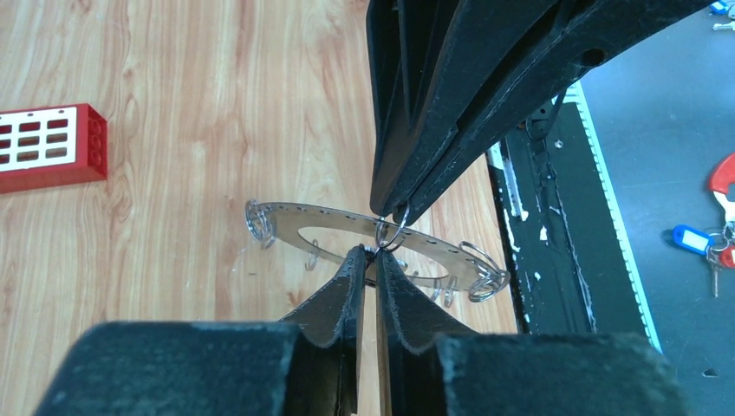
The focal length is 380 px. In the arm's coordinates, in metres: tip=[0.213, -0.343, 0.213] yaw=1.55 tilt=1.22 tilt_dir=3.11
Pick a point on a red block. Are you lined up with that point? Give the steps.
Red block: at (52, 136)
Spot straight below the gripper: (358, 302)
Offset right in the picture ≈ -0.272 m
Offset up in the picture ≈ 0.131 m
Picture right, in the arm's axes = (cos(yaw), sin(yaw)) = (cos(1.55), sin(1.55)) = (0.021, 1.000)
Picture up, in the arm's axes = (-sin(yaw), cos(yaw)) = (-1.000, 0.021)
Move = offset right × picture right + offset up × picture up = -0.272 × (0.021, 1.000) + 0.131 × (-1.000, 0.021) = (-0.137, -0.269) m
New position = tip + move = (0.213, -0.343) + (-0.137, -0.269) = (0.076, -0.612) m
Distance to move = √((-0.137)² + (-0.269)²) = 0.302 m
Lined up (within 0.02 m)? 0.302 ≥ 0.02, so no
